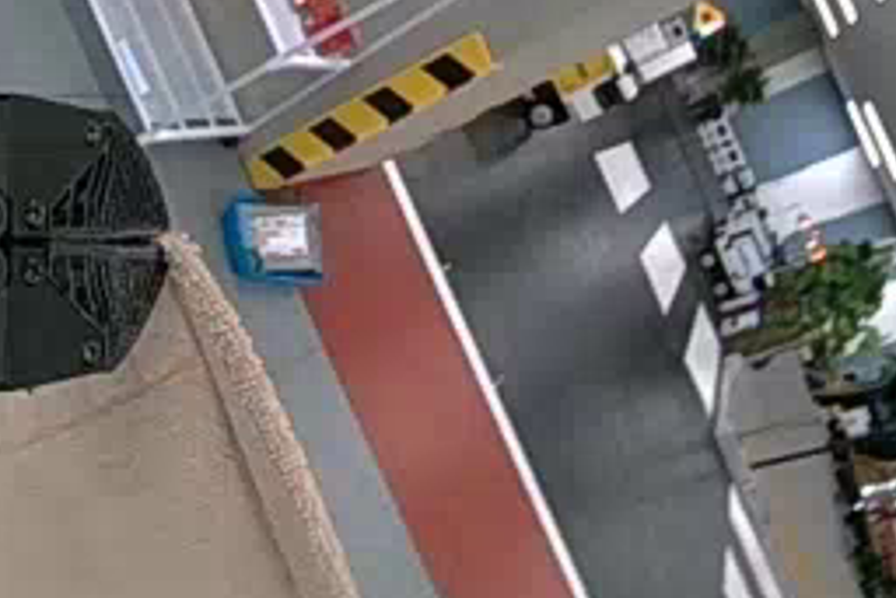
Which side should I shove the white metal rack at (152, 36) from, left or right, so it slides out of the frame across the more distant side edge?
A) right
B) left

B

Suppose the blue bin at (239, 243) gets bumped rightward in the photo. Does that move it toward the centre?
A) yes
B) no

A

